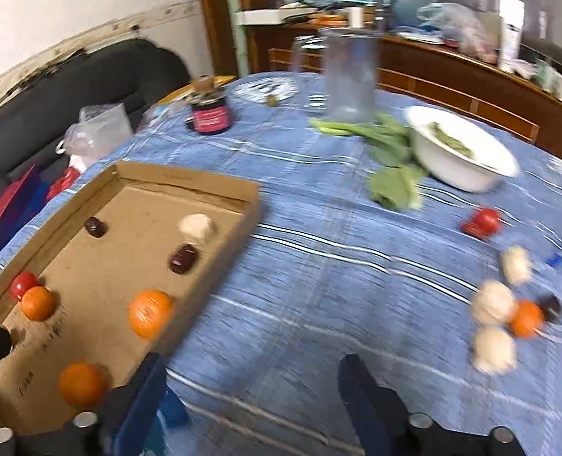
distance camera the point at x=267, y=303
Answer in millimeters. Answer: 227
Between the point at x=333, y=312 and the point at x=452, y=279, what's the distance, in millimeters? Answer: 112
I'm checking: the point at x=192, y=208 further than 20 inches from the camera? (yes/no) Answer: no
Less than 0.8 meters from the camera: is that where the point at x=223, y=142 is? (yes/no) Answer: yes
